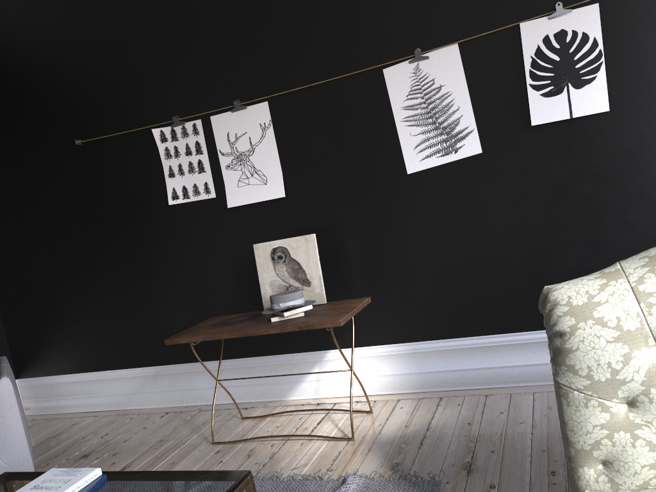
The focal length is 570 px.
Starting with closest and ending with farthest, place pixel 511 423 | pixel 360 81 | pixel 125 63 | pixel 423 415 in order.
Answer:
pixel 511 423 < pixel 423 415 < pixel 360 81 < pixel 125 63

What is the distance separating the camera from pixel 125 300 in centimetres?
449

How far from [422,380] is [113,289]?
8.26 ft

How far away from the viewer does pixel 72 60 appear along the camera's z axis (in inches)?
169

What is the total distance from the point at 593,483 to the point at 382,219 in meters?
2.27

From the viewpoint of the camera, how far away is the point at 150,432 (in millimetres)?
3981

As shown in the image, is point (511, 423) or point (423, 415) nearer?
point (511, 423)

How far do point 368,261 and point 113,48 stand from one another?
243 cm

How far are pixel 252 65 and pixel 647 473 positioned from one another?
10.6 feet

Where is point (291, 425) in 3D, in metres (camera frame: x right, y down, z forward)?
(-0.23, 1.06, 3.59)

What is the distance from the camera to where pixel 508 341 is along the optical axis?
347 cm

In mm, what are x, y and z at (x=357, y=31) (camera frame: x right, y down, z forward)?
(184, -1394, 3508)

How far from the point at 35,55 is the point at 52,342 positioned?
91.9 inches

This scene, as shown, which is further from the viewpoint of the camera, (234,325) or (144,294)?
(144,294)

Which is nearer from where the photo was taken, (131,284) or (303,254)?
(303,254)

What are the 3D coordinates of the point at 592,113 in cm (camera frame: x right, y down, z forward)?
(145, -79, 312)

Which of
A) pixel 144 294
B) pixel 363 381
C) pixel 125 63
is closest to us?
pixel 363 381

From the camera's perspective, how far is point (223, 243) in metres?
4.09

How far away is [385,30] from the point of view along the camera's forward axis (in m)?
3.45

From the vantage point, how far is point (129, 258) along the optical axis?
4407 mm

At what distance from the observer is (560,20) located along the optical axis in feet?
10.2

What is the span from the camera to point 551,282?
11.0 feet

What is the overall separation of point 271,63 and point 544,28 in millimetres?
1678
